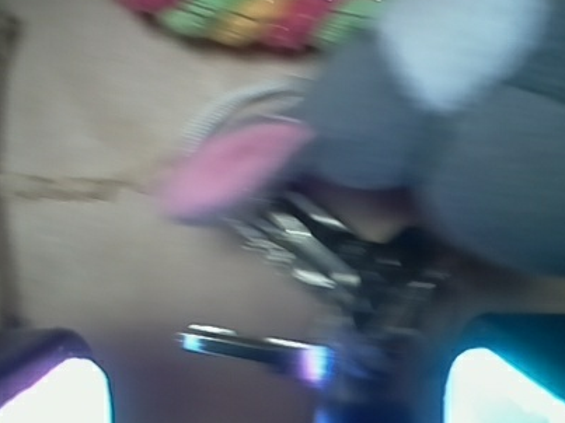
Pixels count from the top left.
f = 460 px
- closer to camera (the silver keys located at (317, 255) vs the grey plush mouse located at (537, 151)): grey plush mouse
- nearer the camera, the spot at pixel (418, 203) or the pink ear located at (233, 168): pink ear located at (233, 168)
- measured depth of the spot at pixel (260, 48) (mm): 109
